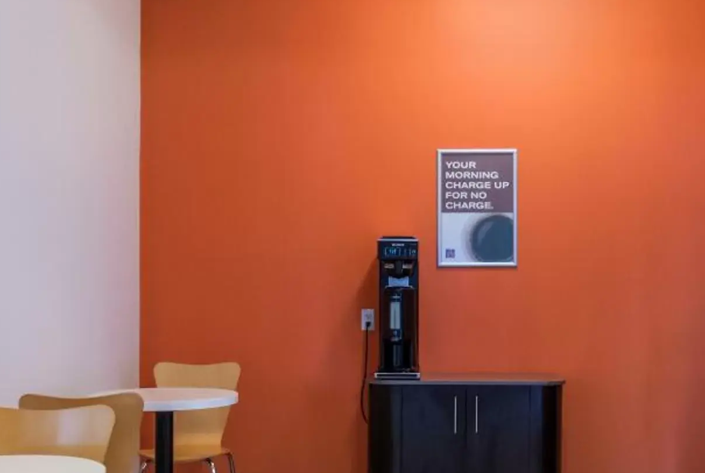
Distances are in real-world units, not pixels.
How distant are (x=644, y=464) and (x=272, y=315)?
92.0 inches

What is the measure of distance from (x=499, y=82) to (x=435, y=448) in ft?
7.03

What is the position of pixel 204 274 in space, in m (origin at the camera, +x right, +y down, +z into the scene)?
(-0.85, 0.23, 5.44)

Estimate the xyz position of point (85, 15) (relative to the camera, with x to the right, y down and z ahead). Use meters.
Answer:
(-1.31, -1.10, 4.71)

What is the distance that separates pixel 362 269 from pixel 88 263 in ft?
4.95

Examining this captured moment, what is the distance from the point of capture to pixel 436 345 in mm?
5275

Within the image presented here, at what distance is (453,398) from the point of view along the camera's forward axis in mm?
4831

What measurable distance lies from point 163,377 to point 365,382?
113 centimetres

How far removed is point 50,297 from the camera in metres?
4.27

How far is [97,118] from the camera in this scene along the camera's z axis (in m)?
4.85

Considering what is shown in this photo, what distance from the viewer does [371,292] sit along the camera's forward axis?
209 inches

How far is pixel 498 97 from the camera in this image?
5.28m

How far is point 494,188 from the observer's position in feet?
17.2

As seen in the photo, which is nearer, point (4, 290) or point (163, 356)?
point (4, 290)

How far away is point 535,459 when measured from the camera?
4751 millimetres

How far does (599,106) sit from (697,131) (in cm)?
59

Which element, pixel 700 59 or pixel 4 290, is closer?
pixel 4 290

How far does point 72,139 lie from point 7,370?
1.23 meters

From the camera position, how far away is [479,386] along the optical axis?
481 centimetres

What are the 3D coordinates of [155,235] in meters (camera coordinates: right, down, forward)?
(-1.14, 0.00, 5.49)
